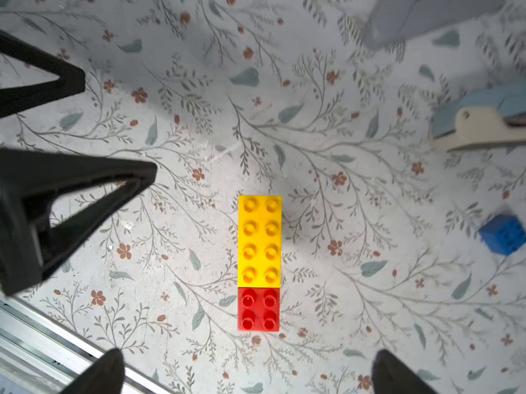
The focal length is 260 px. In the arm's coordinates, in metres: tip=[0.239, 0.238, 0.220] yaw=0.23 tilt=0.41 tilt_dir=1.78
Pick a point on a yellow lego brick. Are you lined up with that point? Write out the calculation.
Yellow lego brick: at (260, 210)
Spot straight below the gripper: (251, 282)
Error right in the image ≈ 0.007 m
Error up in the image ≈ 0.050 m
Image right, in the arm's axes = (cos(yaw), sin(yaw)) = (cos(0.23), sin(0.23)) = (0.974, 0.228)
Image up, in the arm's axes = (-sin(yaw), cos(yaw)) = (-0.228, 0.974)
Move = error right × image right + error up × image up = 0.007 × (0.974, 0.228) + 0.050 × (-0.228, 0.974) = (-0.005, 0.050) m
New position = tip + move = (0.239, 0.238) + (-0.005, 0.050) = (0.234, 0.288) m
Distance to move = √((-0.005)² + 0.050²) = 0.050 m
Lined up (within 0.02 m)? 0.050 ≥ 0.02, so no
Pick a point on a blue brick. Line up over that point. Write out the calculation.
Blue brick: at (505, 236)
Spot straight below the gripper: (251, 282)
Error right in the image ≈ 0.282 m
Error up in the image ≈ 0.023 m
Image right, in the arm's axes = (cos(yaw), sin(yaw)) = (cos(0.23), sin(0.23)) = (0.974, 0.228)
Image up, in the arm's axes = (-sin(yaw), cos(yaw)) = (-0.228, 0.974)
Move = error right × image right + error up × image up = 0.282 × (0.974, 0.228) + 0.023 × (-0.228, 0.974) = (0.269, 0.087) m
New position = tip + move = (0.239, 0.238) + (0.269, 0.087) = (0.508, 0.325) m
Distance to move = √(0.269² + 0.087²) = 0.283 m
Lined up to begin with (within 0.02 m)? 0.283 ≥ 0.02, so no
